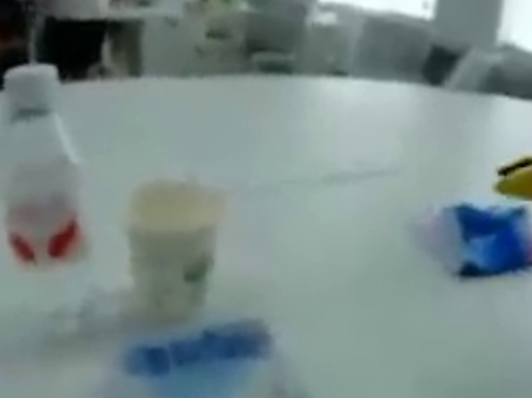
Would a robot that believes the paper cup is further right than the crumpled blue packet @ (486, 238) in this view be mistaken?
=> yes
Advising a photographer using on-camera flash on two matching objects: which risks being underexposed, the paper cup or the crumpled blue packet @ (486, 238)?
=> the crumpled blue packet
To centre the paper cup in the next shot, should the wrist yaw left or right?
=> left
